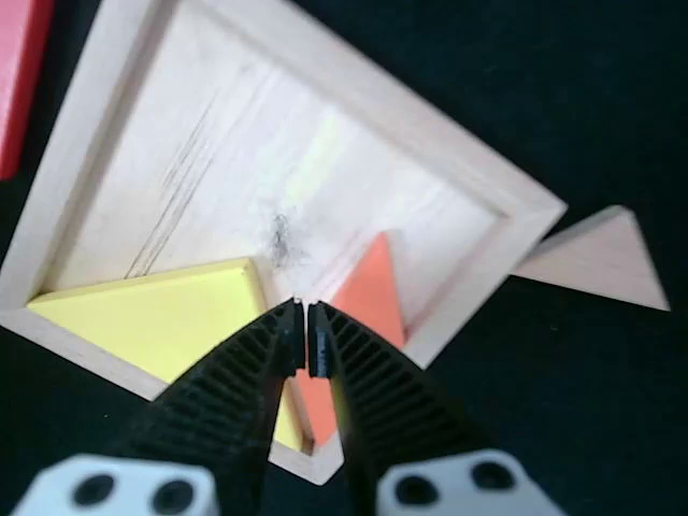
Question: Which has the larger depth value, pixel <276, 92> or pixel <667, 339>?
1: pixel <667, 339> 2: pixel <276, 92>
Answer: 1

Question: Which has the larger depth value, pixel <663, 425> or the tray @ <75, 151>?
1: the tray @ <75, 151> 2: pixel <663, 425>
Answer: 2

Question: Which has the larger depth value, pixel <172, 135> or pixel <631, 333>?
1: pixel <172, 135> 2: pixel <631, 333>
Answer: 2

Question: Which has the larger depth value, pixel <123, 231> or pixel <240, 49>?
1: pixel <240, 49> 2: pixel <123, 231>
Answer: 2

